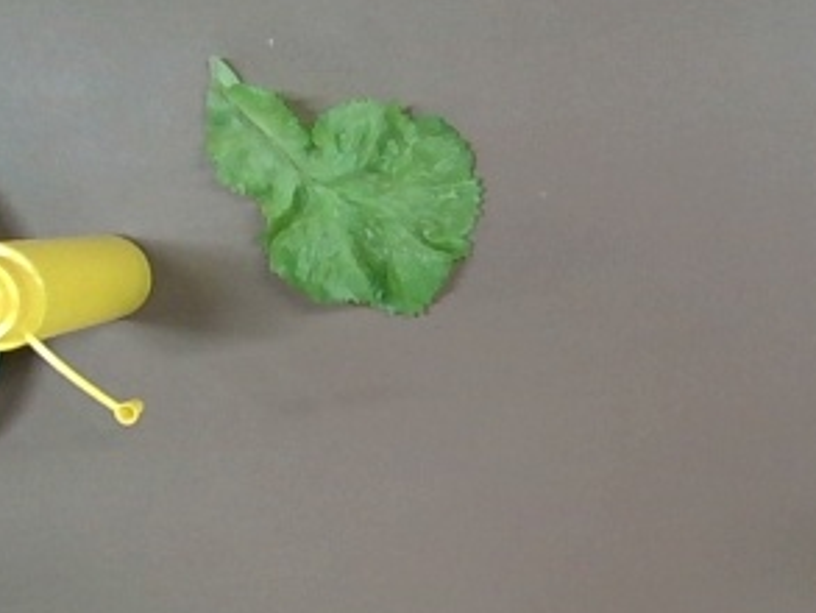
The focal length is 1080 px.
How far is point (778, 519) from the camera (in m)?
0.633
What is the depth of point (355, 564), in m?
0.637
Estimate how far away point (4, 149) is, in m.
0.593
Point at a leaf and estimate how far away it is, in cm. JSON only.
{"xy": [369, 199], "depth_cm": 59.2}
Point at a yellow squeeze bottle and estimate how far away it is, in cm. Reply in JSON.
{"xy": [4, 296], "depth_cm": 45.9}
